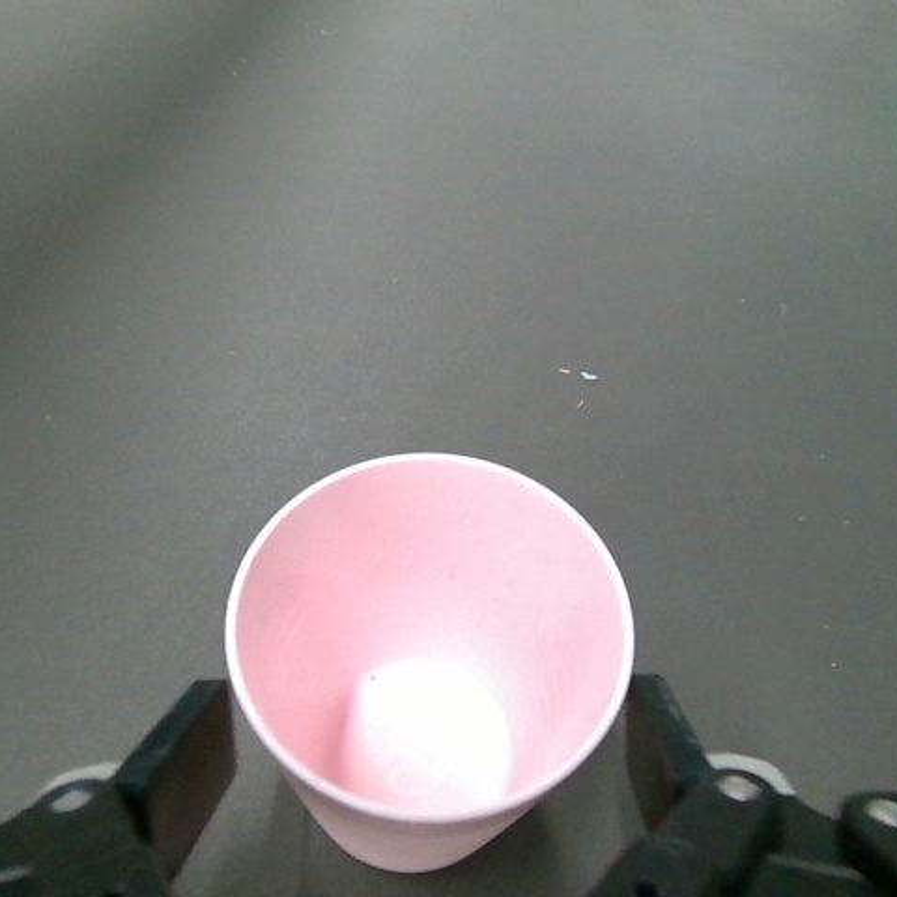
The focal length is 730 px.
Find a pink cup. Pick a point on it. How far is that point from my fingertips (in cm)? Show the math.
Where the fingertips would meet: at (433, 730), depth ~ 16.4 cm
Pink cup: at (432, 634), depth ~ 19.1 cm
Forward = object depth - fingertip depth = 19.1 - 16.4 = 2.7 cm
Right of the fingertips ~ -0.2 cm
Down from the fingertips ~ -1.5 cm
Total distance = sqrt(forward**2 + right**2 + down**2) = sqrt(2.7**2 + (-0.2)**2 + (-1.5)**2) = 3.1 cm
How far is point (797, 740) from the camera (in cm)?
21.1
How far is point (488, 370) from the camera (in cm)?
30.4
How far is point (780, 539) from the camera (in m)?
0.261
